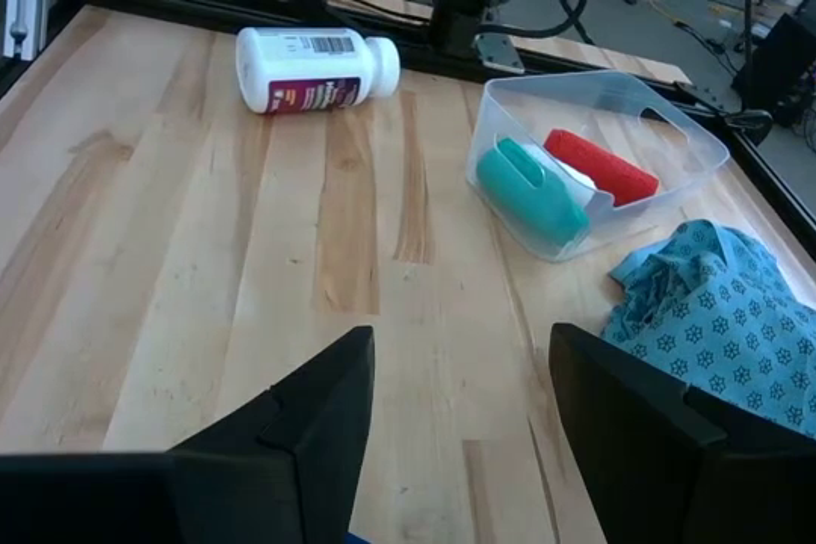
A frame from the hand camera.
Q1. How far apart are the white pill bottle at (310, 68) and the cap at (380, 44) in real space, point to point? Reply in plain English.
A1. Close to 7.7 centimetres.

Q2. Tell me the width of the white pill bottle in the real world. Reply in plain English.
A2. I'd say 6.4 centimetres.

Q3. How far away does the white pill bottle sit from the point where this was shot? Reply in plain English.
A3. Roughly 39.7 centimetres.

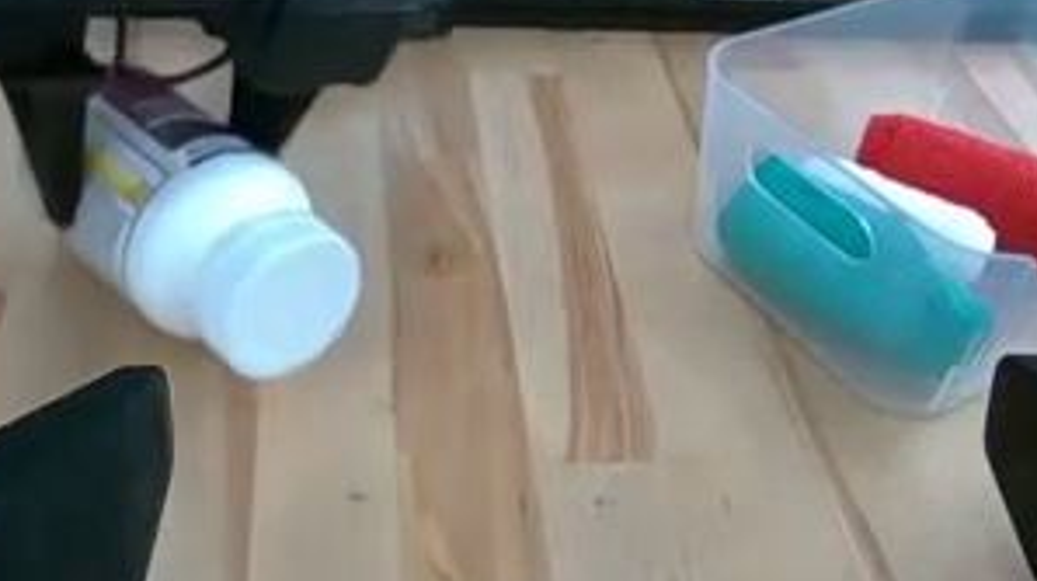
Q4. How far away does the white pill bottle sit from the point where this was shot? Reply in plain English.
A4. Roughly 32.7 centimetres.

